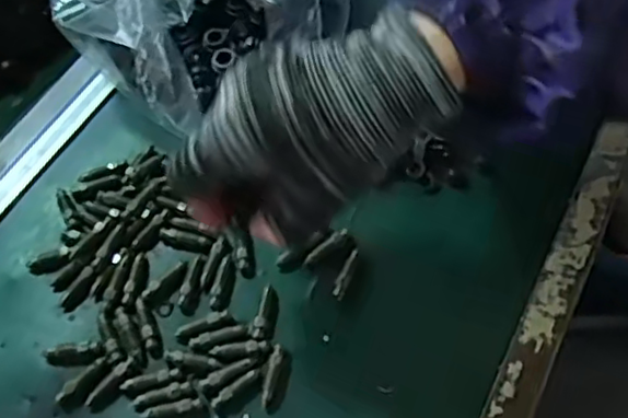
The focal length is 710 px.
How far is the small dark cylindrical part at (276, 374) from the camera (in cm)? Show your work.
Edges: (282, 346), (267, 413)
Real size ≈ 3.2 cm
Apparent size = √((282 - 267)² + (413 - 346)²) = 69 px
Depth = focal length · real size / apparent size = 710 · 3.2 / 69 = 32.9 cm
